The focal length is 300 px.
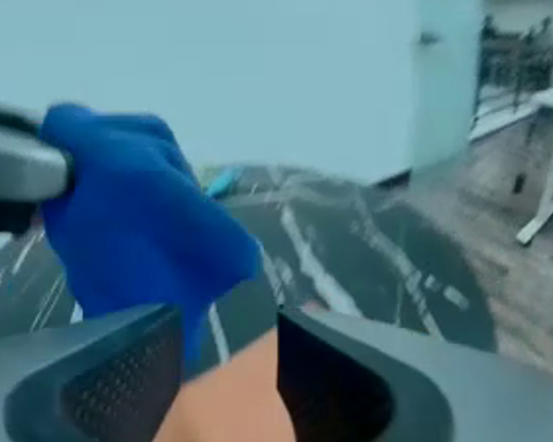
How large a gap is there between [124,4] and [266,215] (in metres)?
0.981

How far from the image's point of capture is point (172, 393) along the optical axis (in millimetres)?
111

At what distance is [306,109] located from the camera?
1453 millimetres

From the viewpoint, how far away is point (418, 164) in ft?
6.768

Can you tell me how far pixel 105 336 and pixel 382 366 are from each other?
75mm

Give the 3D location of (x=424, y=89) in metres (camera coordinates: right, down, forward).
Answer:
(1.008, -0.837, 1.787)

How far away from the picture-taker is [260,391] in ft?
0.661

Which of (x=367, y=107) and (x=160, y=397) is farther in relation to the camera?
(x=367, y=107)

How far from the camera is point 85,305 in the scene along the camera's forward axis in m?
0.135

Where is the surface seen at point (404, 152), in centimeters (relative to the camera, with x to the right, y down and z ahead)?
(88.1, -44.5, 194.9)

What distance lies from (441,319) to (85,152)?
376mm

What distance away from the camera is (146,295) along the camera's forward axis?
0.134 meters

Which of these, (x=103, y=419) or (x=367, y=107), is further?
(x=367, y=107)

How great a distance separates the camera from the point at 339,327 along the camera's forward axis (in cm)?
9.6

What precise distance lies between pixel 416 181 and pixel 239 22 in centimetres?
168.0

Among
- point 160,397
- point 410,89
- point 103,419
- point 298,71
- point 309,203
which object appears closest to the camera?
point 103,419

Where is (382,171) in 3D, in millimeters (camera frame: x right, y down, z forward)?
(709, -310, 1933)

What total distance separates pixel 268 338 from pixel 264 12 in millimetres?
1330

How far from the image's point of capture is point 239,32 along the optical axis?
1101 mm

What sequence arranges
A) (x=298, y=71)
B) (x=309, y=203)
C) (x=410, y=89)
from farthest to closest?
(x=410, y=89) > (x=298, y=71) > (x=309, y=203)

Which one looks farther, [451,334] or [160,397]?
[451,334]

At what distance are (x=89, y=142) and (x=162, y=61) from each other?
1.117 metres

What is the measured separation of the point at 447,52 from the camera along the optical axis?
1.749m
